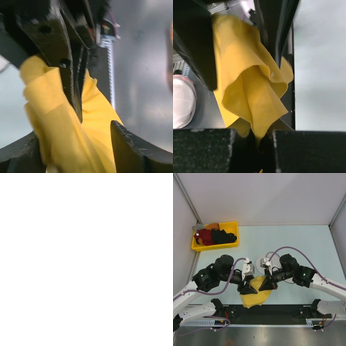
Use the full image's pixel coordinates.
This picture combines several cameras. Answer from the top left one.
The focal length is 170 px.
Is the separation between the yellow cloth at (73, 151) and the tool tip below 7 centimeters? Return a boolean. true
